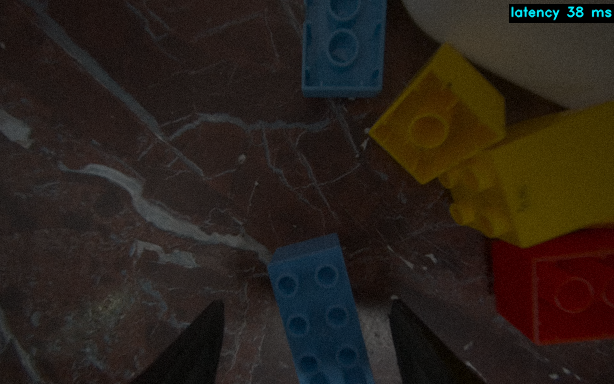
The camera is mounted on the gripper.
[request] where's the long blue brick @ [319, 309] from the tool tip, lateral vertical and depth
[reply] The end effector reaches the long blue brick @ [319, 309] with its fingertips after moving 0.6 centimeters right, 1.0 centimeters up and 0.5 centimeters back.
